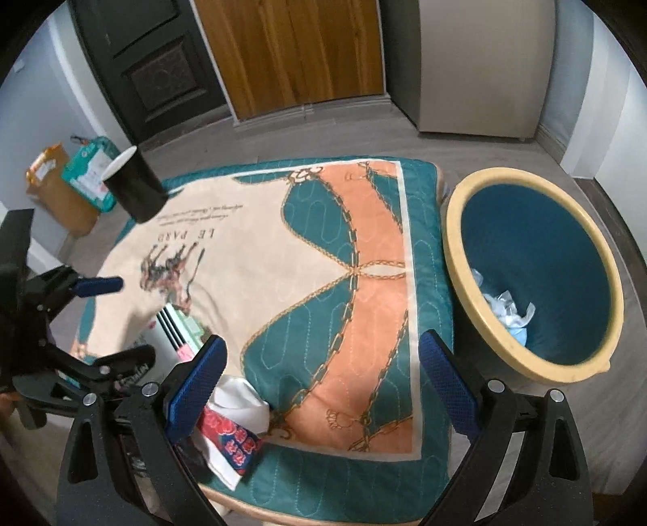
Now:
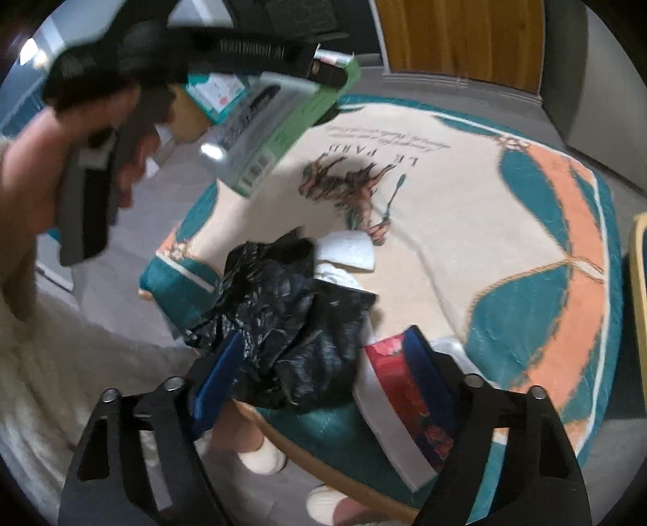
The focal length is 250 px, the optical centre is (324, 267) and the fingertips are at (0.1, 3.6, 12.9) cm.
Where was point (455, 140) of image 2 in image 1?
[249, 195]
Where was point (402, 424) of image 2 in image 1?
[213, 445]
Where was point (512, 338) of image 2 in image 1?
[290, 363]
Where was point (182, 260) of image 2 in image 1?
[85, 357]
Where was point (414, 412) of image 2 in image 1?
[216, 434]
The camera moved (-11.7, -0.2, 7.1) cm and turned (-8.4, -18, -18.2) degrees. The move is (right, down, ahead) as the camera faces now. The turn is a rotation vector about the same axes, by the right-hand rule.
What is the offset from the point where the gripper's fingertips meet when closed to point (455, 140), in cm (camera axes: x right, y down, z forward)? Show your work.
In image 1: (249, 195)
Lens distortion: too large to triangulate
Depth by eye ≈ 23.6 cm
Right of the camera ≈ 15.5 cm
Down from the camera ≈ -15.0 cm
From the fingertips = (right, down, depth) − fingertips = (15.5, -15.0, 23.6) − (0.1, 3.6, 12.9) = (15.4, -18.6, 10.7) cm
Would closing now pinch that exact spot? no
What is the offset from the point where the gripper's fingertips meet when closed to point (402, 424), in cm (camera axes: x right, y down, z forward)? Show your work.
In image 1: (213, 445)
Lens distortion: too large to triangulate
Depth by eye ≈ 11.8 cm
Right of the camera ≈ 4.5 cm
Down from the camera ≈ 9.0 cm
From the fingertips = (right, down, depth) − fingertips = (4.5, 9.0, 11.8) − (0.1, 3.6, 12.9) = (4.4, 5.4, -1.1) cm
Would closing now pinch that exact spot? no
